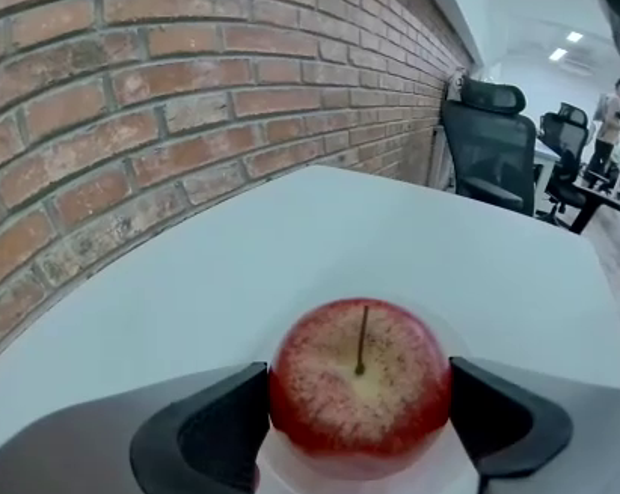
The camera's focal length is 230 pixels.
Let me know the depth of pixel (261, 246). Use centimetres. Number only.
Answer:
28.1
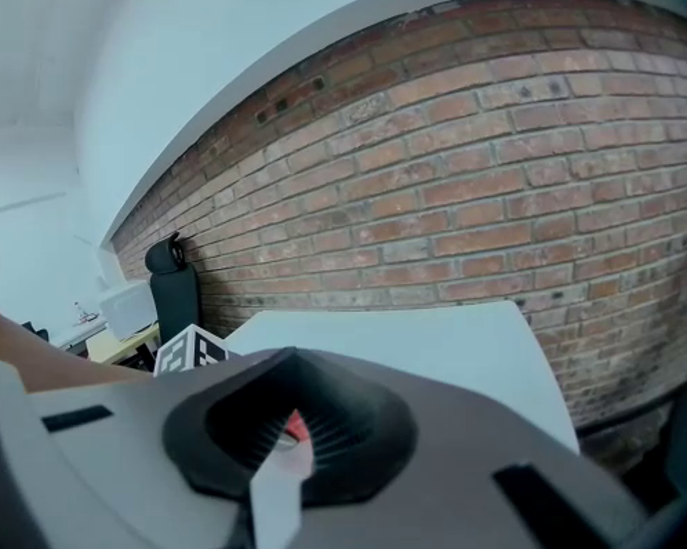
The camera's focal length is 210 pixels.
Let me know the depth of pixel (175, 338). Use centimetres. Number only.
Answer:
19.3
